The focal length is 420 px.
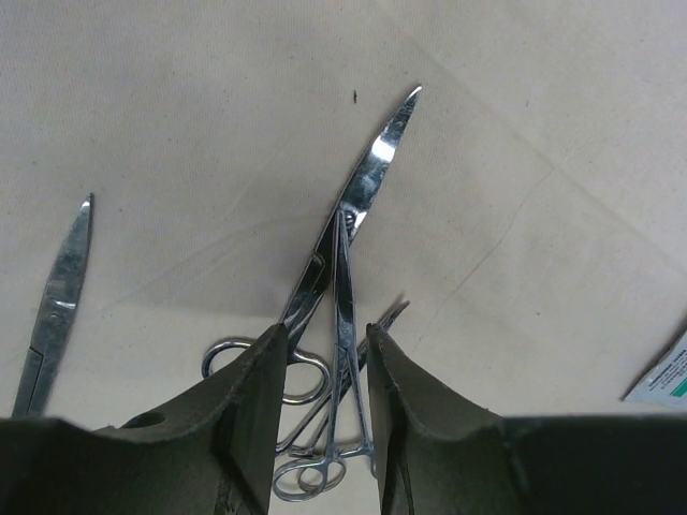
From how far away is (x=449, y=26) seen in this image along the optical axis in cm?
11.6

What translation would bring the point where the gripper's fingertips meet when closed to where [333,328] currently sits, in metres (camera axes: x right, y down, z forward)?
(0.001, 0.002, 0.017)

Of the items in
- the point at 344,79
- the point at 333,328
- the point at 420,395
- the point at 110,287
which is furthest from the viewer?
the point at 333,328

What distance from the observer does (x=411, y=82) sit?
0.402ft

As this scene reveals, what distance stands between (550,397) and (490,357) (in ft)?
0.162

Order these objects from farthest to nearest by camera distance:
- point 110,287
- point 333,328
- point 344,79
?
1. point 333,328
2. point 110,287
3. point 344,79

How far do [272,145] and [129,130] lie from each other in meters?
0.040

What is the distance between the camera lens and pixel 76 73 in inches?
4.30

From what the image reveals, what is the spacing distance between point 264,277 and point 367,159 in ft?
0.180

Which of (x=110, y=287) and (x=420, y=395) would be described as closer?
(x=420, y=395)

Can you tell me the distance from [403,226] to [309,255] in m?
0.034

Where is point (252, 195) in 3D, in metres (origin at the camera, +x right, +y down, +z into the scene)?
(-0.031, -0.021, 0.133)

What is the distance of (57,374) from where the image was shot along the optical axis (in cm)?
15.6

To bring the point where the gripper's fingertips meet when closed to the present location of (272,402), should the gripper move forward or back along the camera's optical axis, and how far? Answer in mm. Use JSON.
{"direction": "back", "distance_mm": 38}

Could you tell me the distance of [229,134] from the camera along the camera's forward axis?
0.403 ft

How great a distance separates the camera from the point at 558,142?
0.139m

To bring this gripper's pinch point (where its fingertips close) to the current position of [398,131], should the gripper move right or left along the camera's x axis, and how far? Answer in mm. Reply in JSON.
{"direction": "right", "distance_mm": 23}

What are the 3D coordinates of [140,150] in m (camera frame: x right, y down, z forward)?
(-0.062, -0.032, 0.122)

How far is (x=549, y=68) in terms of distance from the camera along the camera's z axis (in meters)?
0.126

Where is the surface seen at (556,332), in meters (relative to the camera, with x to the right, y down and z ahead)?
(0.091, 0.031, 0.184)

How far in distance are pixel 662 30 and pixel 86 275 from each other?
198 mm

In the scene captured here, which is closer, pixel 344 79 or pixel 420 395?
pixel 420 395

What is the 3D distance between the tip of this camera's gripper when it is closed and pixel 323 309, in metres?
0.013

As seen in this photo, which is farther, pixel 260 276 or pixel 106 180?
pixel 260 276

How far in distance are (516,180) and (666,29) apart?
6.0 centimetres

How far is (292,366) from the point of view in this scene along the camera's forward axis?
0.172m

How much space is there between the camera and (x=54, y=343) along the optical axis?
149 millimetres
